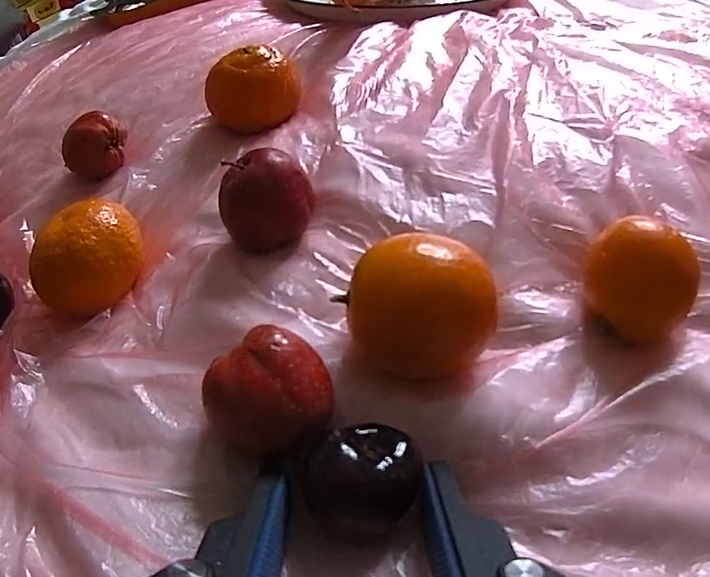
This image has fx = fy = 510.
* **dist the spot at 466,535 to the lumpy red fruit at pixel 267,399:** 5.3 centimetres
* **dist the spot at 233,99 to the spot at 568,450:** 19.2 centimetres
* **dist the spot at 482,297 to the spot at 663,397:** 6.1 centimetres
